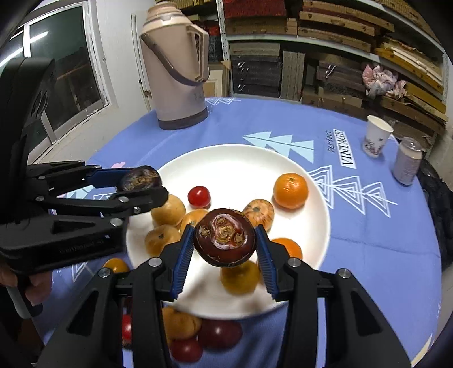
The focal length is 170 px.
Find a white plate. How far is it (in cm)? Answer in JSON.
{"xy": [238, 174], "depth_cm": 28.1}
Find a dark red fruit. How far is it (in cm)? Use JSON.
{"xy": [216, 335], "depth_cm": 10.7}
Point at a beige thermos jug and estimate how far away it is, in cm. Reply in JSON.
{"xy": [177, 70], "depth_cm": 33.0}
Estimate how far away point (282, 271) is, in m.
0.07
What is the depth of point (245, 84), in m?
1.23
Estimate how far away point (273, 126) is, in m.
0.41
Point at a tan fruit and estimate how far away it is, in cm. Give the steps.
Pixel: (172, 212)
Opposite edges: (156, 224), (181, 201)
Size in pixels = √((181 - 156)² + (224 - 201)²) = 34 px
True size ≈ 4.3 cm
Distance from the camera = focal length · true size / size in pixels = 170 · 4.3 / 34 = 21.5 cm
